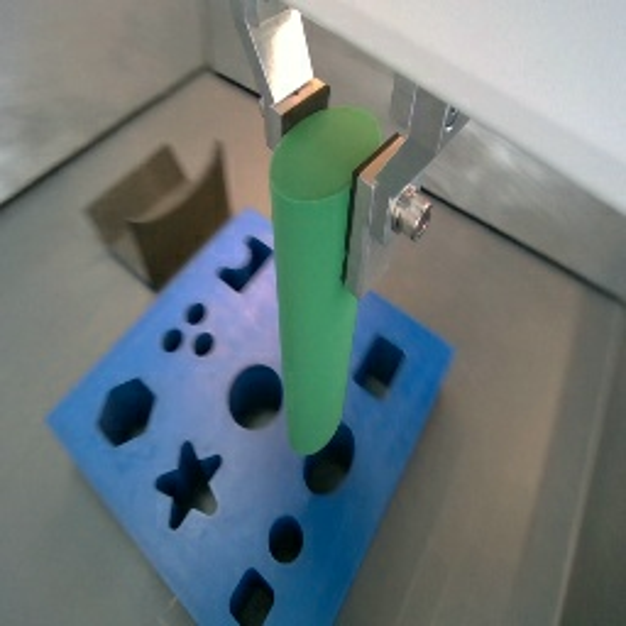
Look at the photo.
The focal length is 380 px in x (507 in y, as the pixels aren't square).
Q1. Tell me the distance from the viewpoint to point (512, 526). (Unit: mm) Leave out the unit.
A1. 294

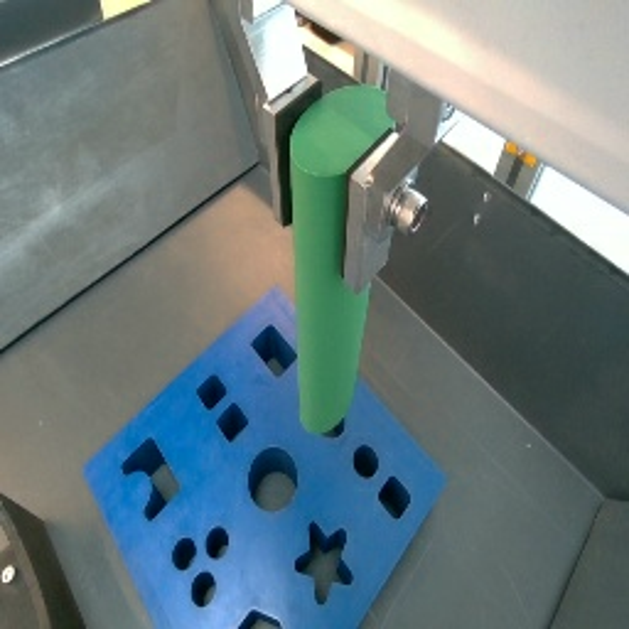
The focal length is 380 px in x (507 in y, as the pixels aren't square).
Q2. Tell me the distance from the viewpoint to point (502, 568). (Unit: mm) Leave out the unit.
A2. 348

